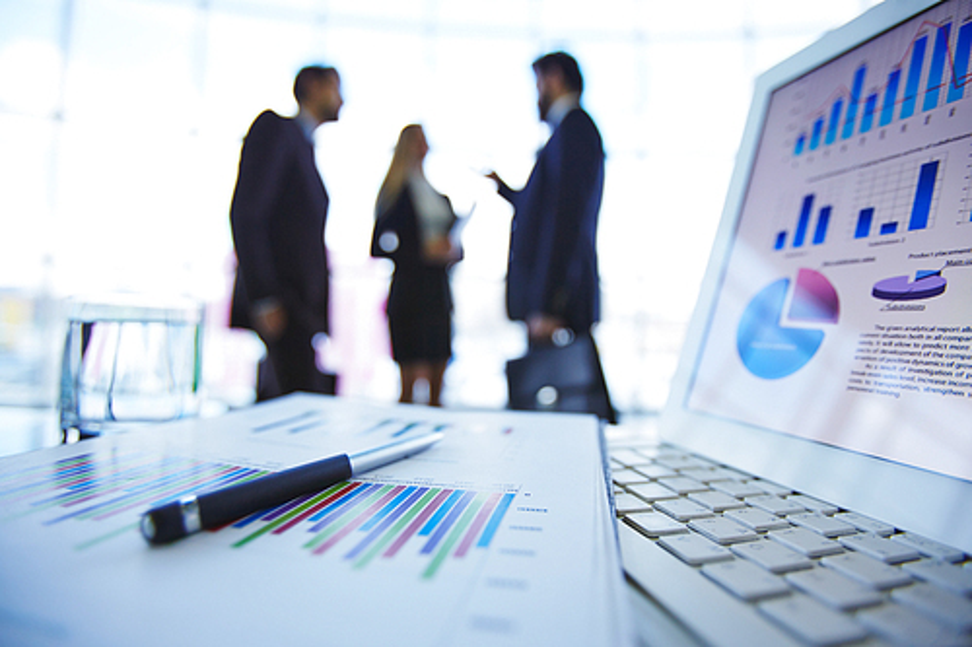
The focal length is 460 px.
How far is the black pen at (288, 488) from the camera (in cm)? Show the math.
Edge pixels: (139, 530), (442, 437)
Real size across the line of sight ≈ 17.3 cm
Apparent size = sqrt((442 - 139)^2 + (530 - 437)^2) = 317 px
Depth = focal length * real size / apparent size = 460 * 17.3 / 317 = 25.1 cm
